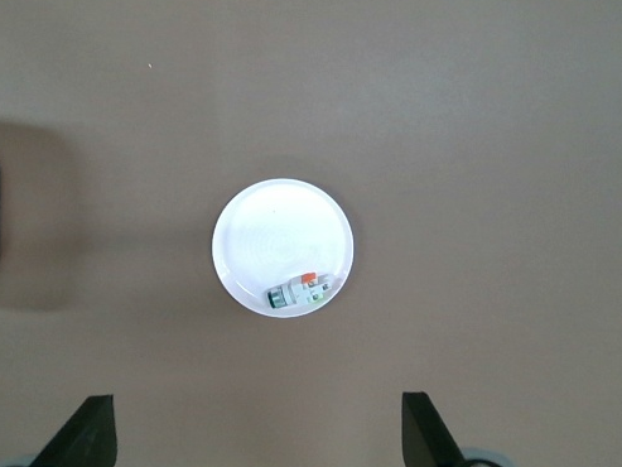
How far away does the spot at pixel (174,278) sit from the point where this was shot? Roughly 66.1cm.
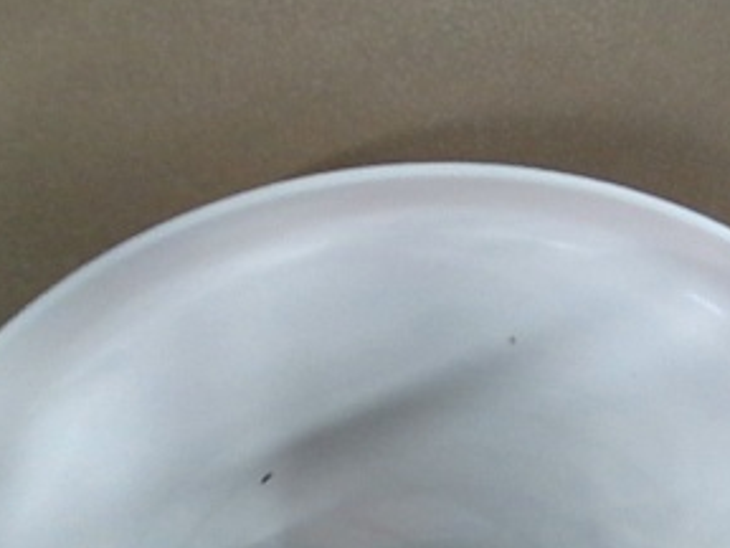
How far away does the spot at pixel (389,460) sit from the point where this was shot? Roughly 16.1cm.
